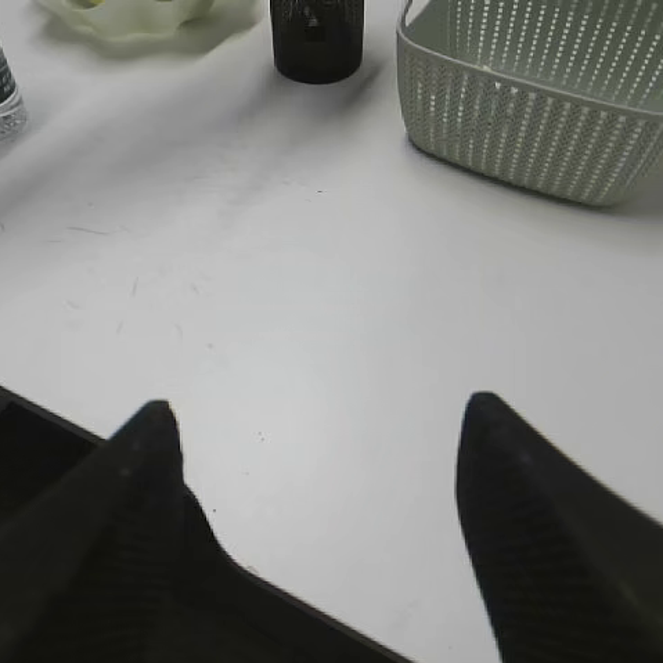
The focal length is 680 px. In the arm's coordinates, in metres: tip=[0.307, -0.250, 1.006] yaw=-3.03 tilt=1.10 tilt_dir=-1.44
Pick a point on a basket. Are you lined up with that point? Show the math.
Basket: pixel (555, 97)
Where the gripper would land if lowered straight down: below the picture
Gap right in the picture ~ 0.142 m
Gap up in the picture ~ 0.300 m
Picture right, in the arm's axes = (cos(yaw), sin(yaw)) = (cos(-3.03), sin(-3.03)) = (-0.994, -0.111)
Picture up, in the arm's axes = (-sin(yaw), cos(yaw)) = (0.111, -0.994)
Move = gap right * picture right + gap up * picture up = 0.142 * (-0.994, -0.111) + 0.300 * (0.111, -0.994) = (-0.108, -0.314) m
New position = tip + move = (0.307, -0.250) + (-0.108, -0.314) = (0.199, -0.564) m
Distance to move = sqrt((-0.108)**2 + (-0.314)**2) = 0.332 m
Lined up (within 0.02 m)? 0.332 >= 0.02, so no
